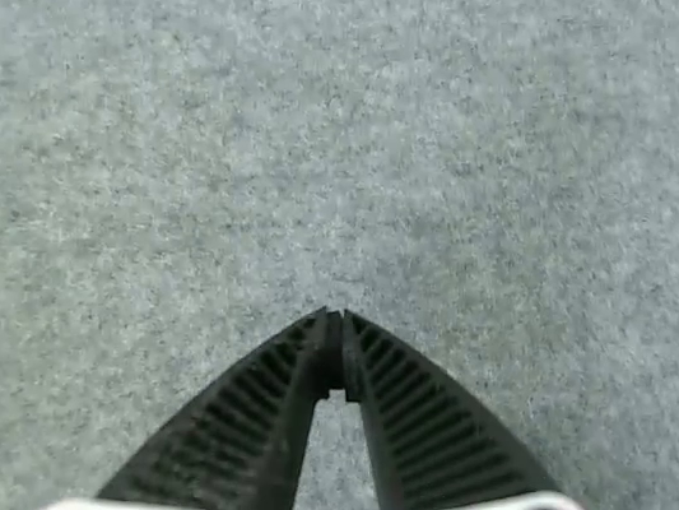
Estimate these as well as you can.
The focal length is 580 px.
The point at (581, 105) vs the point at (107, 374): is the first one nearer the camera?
no
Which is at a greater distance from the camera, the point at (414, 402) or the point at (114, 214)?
the point at (114, 214)
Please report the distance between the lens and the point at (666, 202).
23 cm
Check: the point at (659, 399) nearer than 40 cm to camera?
yes
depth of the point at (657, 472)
19 cm
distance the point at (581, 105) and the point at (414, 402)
19 cm
